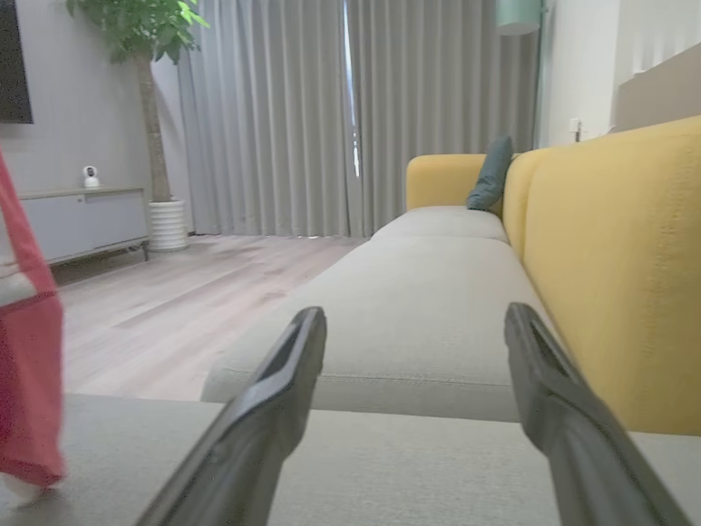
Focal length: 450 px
Q1. Does the potted plant located at [141, 12] sit beyond the 7 m mark from the camera? Write 1 for yes and 0 for no.
A1. 0

Q2. what depth is the teal pillow located at [495, 170] at
Report lengths in m. Reply in plain English.
A2. It's 2.31 m away.

Q3. Which is closer to where the photo was taken from, point [162, 203] or point [630, 418]? Reply in plain English.
A3. It looks like point [630, 418] is nearer.

Q4. is point [680, 33] further away than 4 m from cam
Write 1 for yes and 0 for no.
A4. 0

Q5. What's the camera's distance to the TV cabinet located at [77, 220]? Report lengths in m. Reply in plain English.
A5. It's about 2.69 m away.

Q6. How much distance separates the camera from point [157, 413]? Report lengths in m. Reply in plain English.
A6. About 0.48 m from the camera.

